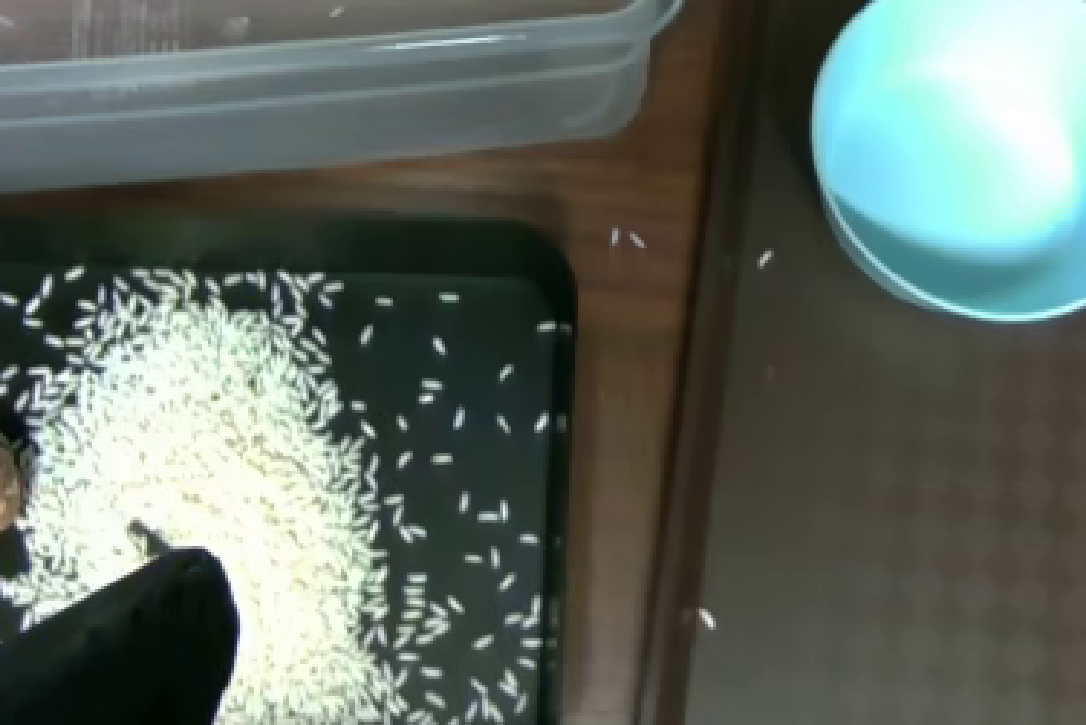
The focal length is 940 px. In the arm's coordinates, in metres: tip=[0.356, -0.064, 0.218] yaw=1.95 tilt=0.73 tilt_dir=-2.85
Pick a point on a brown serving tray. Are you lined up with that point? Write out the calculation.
Brown serving tray: pixel (963, 521)
Spot straight below the gripper: (627, 545)
Error right in the image ≈ 0.113 m
Error up in the image ≈ 0.008 m
Image right, in the arm's axes = (cos(yaw), sin(yaw)) = (cos(1.95), sin(1.95)) = (-0.370, 0.929)
Image up, in the arm's axes = (-sin(yaw), cos(yaw)) = (-0.929, -0.370)
Move = error right × image right + error up × image up = 0.113 × (-0.370, 0.929) + 0.008 × (-0.929, -0.370) = (-0.049, 0.102) m
Goal = tip + move = (0.356, -0.064) + (-0.049, 0.102) = (0.307, 0.038) m
Length of the move = √((-0.049)² + 0.102²) = 0.113 m
Lined up (within 0.02 m)? 0.113 ≥ 0.02, so no
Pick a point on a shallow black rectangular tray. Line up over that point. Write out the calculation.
Shallow black rectangular tray: pixel (506, 255)
Spot straight below the gripper: (627, 545)
Error right in the image ≈ -0.044 m
Error up in the image ≈ 0.097 m
Image right, in the arm's axes = (cos(yaw), sin(yaw)) = (cos(1.95), sin(1.95)) = (-0.370, 0.929)
Image up, in the arm's axes = (-sin(yaw), cos(yaw)) = (-0.929, -0.370)
Move = error right × image right + error up × image up = -0.044 × (-0.370, 0.929) + 0.097 × (-0.929, -0.370) = (-0.074, -0.077) m
Goal = tip + move = (0.356, -0.064) + (-0.074, -0.077) = (0.282, -0.141) m
Length of the move = √((-0.074)² + (-0.077)²) = 0.107 m
Lined up already (within 0.02 m)? 0.107 ≥ 0.02, so no
